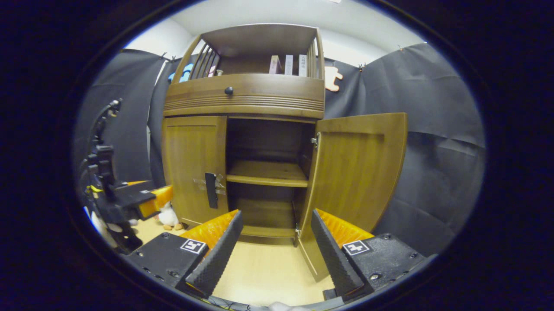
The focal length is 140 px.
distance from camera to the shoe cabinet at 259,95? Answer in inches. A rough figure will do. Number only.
14
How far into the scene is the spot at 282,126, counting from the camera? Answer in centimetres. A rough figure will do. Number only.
76
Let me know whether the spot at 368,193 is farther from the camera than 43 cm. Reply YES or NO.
NO
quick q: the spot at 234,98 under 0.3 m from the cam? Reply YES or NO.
NO
